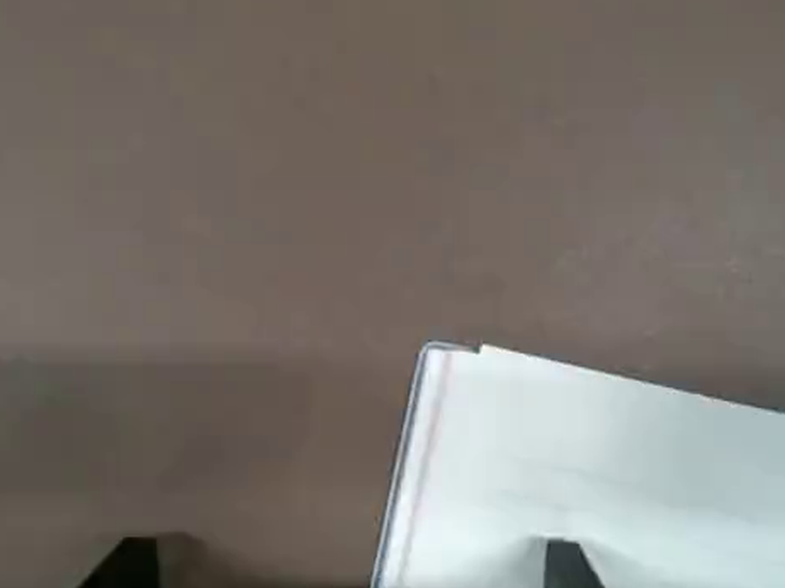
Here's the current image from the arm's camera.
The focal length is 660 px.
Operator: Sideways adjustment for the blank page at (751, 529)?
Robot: My estimate is 8.6 centimeters right.
